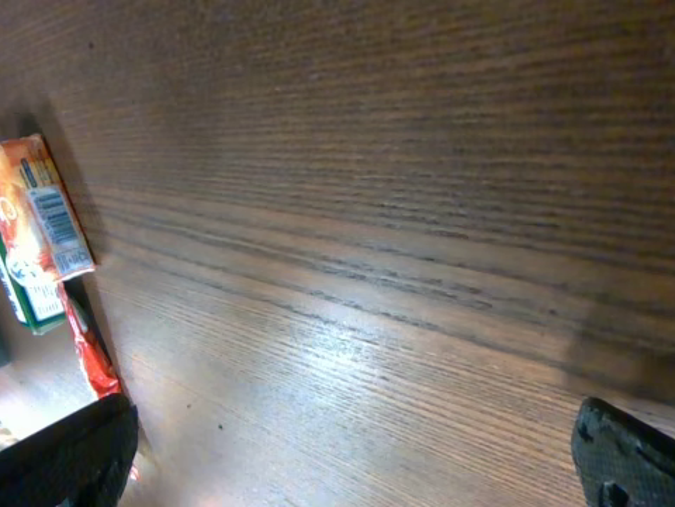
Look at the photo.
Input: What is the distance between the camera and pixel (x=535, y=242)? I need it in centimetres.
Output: About 9.6 centimeters.
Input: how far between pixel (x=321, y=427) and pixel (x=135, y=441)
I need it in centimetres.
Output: The distance is about 8.7 centimeters.
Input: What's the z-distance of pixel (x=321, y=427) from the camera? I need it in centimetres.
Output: Estimated at 17.4 centimeters.
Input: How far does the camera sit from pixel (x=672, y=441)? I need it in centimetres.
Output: Depth: 7.1 centimeters.
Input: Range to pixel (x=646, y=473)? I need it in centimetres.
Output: It's roughly 7.1 centimeters from the lens.
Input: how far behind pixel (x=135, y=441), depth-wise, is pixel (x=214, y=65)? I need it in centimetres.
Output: The gap is 4.0 centimeters.
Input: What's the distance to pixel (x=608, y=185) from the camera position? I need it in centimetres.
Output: It's about 8.3 centimeters away.
